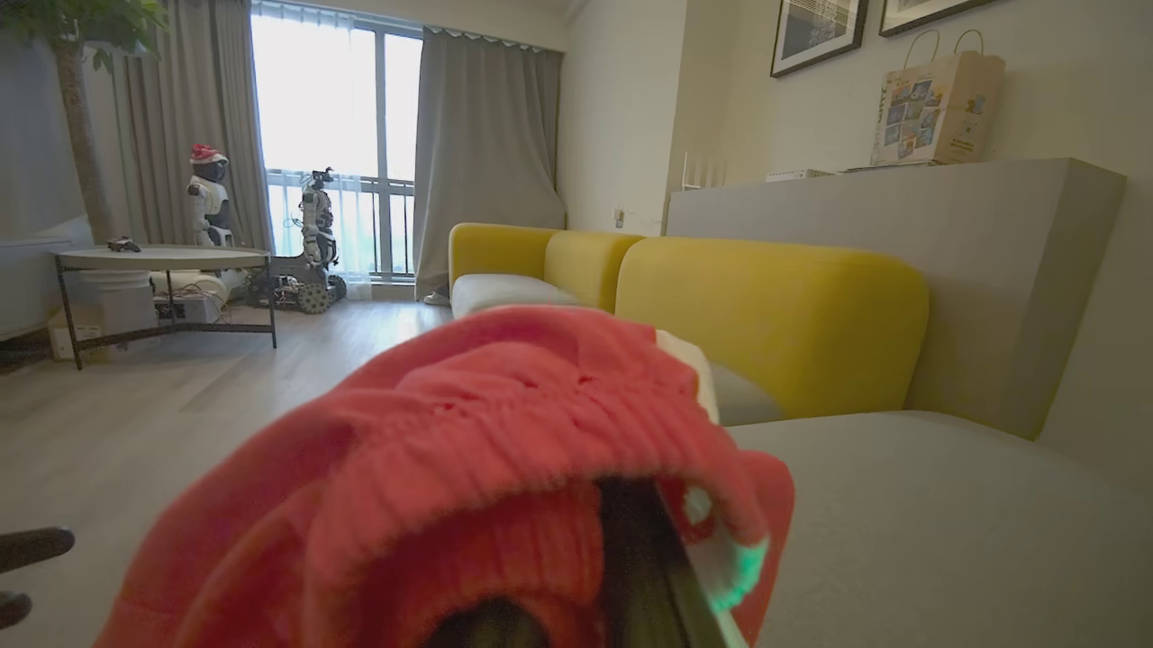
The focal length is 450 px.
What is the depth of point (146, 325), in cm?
196.0
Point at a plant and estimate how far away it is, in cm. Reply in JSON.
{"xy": [118, 23], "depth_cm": 220.9}
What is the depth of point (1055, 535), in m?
0.495
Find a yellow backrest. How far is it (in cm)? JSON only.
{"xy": [803, 313], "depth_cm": 95.4}
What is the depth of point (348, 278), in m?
3.444
